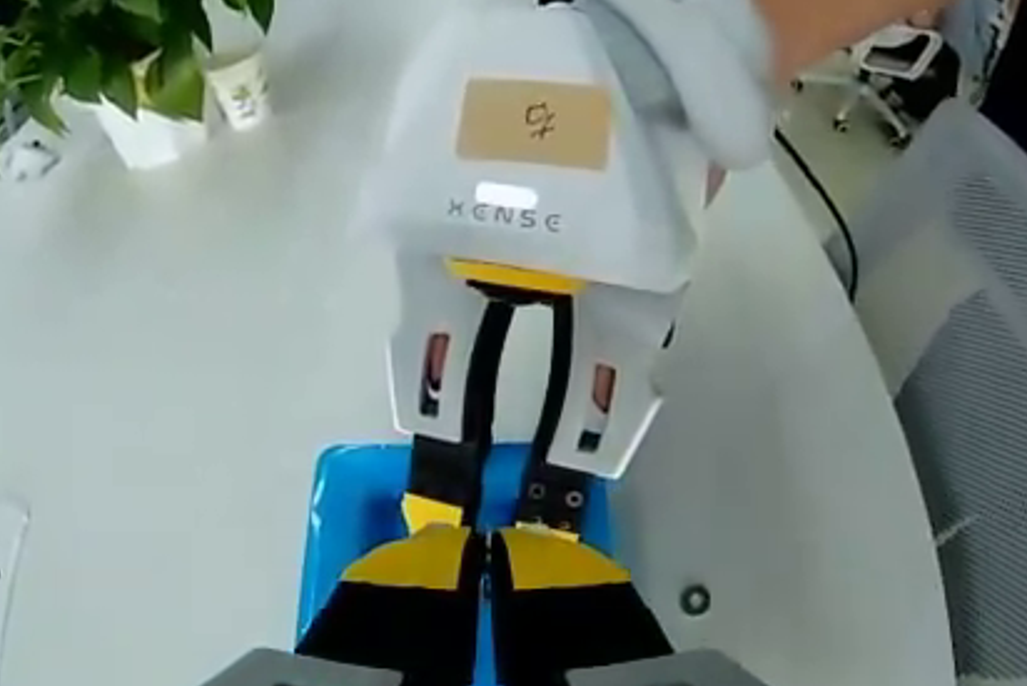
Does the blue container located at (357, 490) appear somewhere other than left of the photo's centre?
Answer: No.
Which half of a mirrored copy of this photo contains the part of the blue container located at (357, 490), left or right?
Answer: Right.
